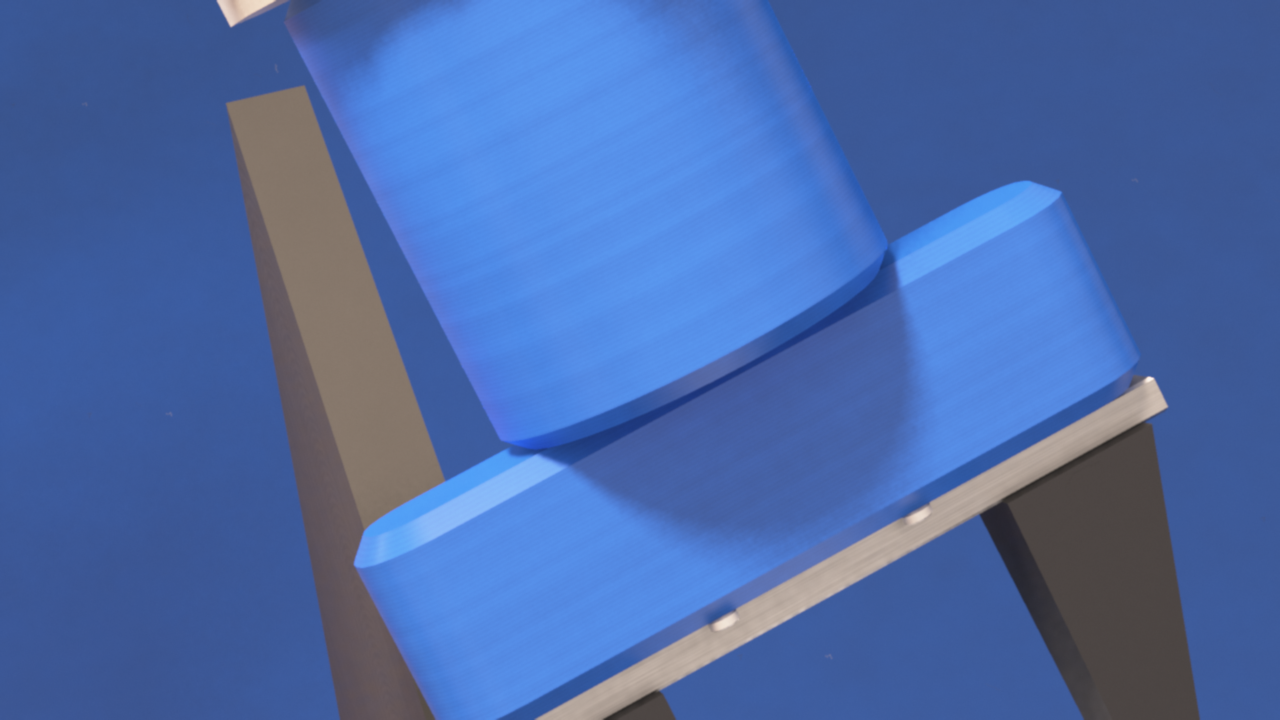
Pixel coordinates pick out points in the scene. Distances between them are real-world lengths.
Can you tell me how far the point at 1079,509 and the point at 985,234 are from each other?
0.04 meters

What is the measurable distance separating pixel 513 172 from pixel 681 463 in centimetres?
5.3

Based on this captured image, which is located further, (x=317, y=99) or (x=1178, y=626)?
(x=317, y=99)

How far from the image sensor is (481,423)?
220.8 cm

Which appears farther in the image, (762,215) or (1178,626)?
(1178,626)

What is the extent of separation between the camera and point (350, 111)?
47.4cm

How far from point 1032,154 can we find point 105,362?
0.69 meters

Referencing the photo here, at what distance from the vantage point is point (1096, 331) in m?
0.49

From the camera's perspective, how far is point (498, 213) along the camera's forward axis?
463 millimetres

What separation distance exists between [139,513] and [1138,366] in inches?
27.01

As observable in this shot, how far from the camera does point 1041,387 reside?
1.615 ft

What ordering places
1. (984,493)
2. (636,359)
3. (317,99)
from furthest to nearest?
(317,99)
(984,493)
(636,359)

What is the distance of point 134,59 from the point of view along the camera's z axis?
2.52m

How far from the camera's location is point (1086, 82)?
7.991 ft

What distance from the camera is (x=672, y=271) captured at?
461 millimetres

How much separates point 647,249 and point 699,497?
4.4 cm

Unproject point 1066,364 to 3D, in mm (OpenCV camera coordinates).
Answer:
(65, 1, 493)

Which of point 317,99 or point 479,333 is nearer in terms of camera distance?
point 479,333

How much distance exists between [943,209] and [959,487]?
1.86 meters

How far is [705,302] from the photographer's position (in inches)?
18.19

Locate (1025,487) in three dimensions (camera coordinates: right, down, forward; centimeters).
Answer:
(6.0, 2.0, 49.9)

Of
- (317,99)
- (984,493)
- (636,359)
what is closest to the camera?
(636,359)

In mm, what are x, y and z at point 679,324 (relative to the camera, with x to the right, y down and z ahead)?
(6, -5, 462)
